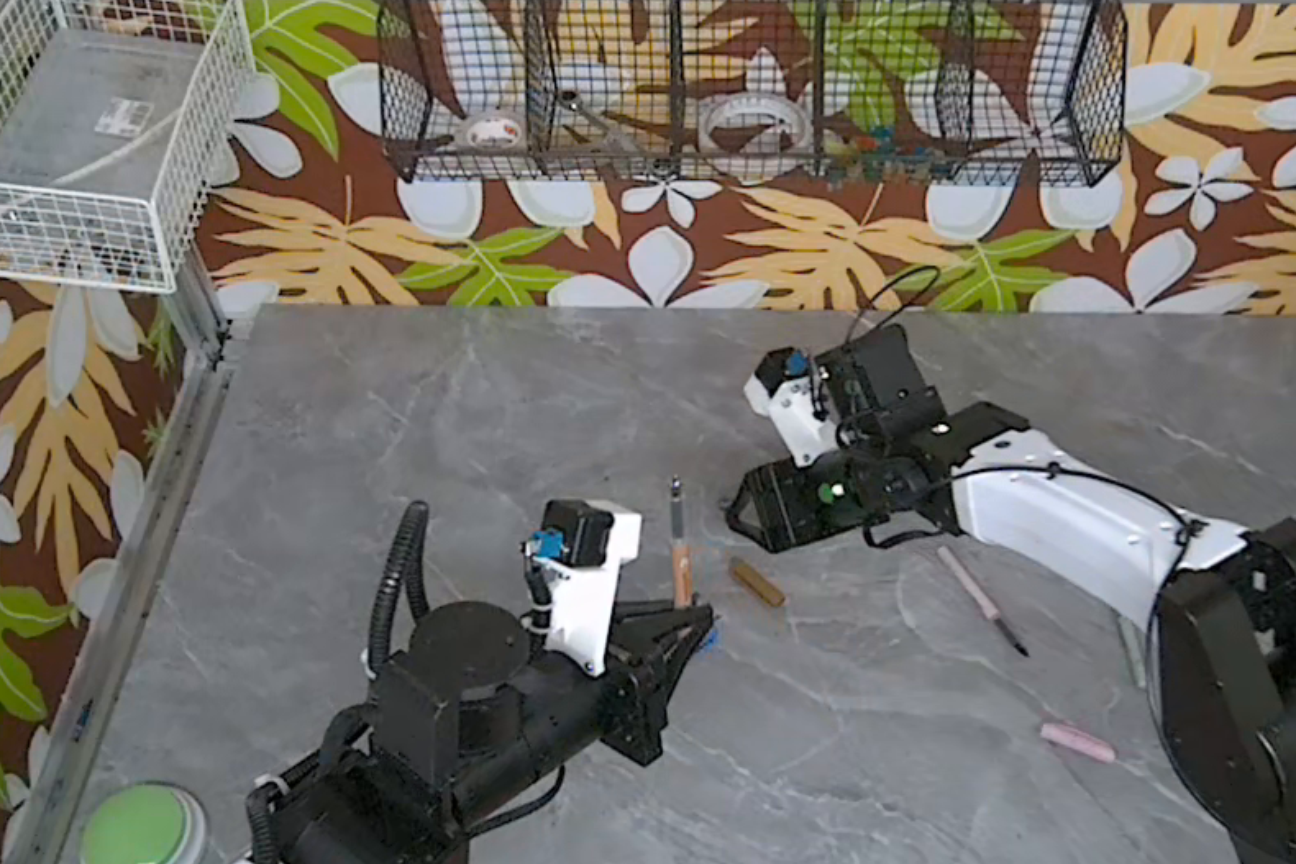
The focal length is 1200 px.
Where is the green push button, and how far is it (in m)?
(136, 833), 0.881 m
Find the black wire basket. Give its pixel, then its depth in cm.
(721, 46), 98.8 cm
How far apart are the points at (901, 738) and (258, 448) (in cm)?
65.4
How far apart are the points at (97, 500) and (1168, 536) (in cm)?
91.0
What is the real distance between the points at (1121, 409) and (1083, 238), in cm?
17.3
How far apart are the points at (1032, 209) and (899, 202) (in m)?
0.13
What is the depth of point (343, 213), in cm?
116.4
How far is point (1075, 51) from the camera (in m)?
0.98
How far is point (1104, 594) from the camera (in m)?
0.65
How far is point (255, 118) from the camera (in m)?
1.07
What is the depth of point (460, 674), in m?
0.56
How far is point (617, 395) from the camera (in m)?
1.18
